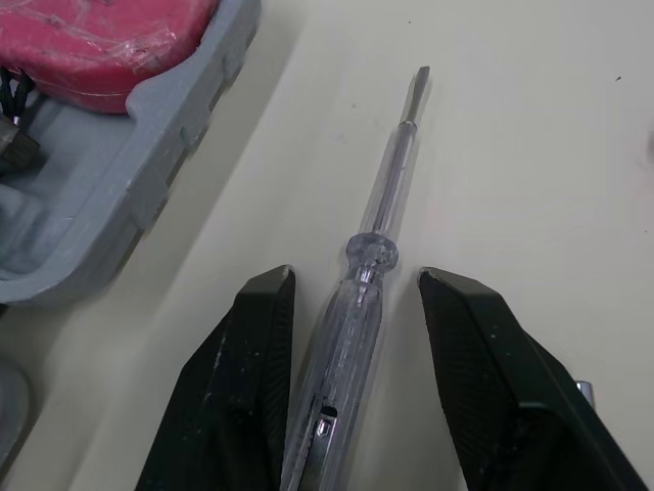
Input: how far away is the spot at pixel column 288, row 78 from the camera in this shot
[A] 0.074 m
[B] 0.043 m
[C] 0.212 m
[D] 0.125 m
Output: [D]
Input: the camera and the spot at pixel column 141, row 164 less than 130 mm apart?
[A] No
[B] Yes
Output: [B]
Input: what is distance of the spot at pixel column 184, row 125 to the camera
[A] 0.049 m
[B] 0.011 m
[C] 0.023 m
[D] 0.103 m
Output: [D]
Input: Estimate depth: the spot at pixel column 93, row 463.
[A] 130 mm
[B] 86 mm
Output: [B]
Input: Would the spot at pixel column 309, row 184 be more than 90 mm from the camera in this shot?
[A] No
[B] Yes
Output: [B]
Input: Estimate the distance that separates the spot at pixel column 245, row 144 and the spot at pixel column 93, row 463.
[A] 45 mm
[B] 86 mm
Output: [B]
